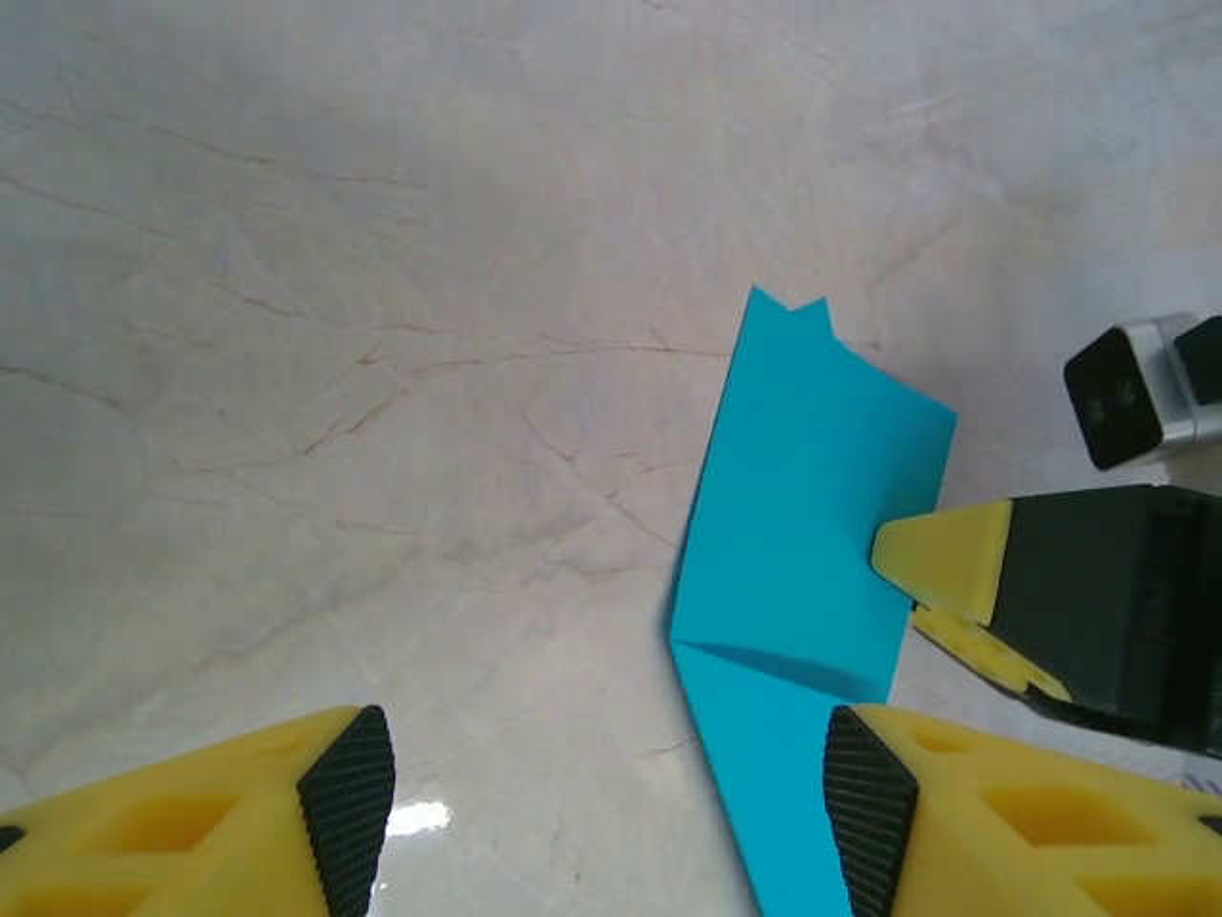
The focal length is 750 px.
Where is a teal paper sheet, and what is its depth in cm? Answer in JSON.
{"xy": [825, 449], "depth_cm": 22.4}
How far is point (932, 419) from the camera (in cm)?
26.7
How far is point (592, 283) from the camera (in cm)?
16.6
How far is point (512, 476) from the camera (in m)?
0.155
